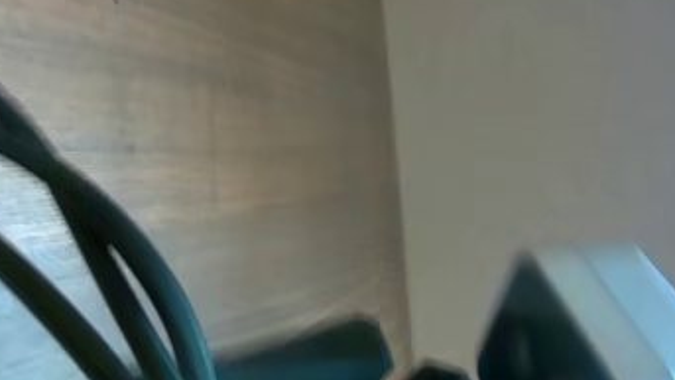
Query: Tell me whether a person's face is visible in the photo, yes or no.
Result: No, there's no face in view.
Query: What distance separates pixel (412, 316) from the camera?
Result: 91.6 cm
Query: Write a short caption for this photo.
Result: A blurry close-up of dark cables and gripper parts in front of a brownish, wood-like surface and a plain pale one.
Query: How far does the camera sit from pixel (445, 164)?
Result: 88.9 cm
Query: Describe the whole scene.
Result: Dark, curved cables run up the left side in front of a brownish surface with faint streaks like wood grain. A plain, pale surface fills much of the right side, meeting the brown one along a near-vertical edge. Blurry dark and light shapes, probably parts of the gripper, poke in along the bottom.
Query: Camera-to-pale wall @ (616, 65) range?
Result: 80.5 cm
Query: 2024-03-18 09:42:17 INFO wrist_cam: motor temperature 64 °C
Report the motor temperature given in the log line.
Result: 64 °C
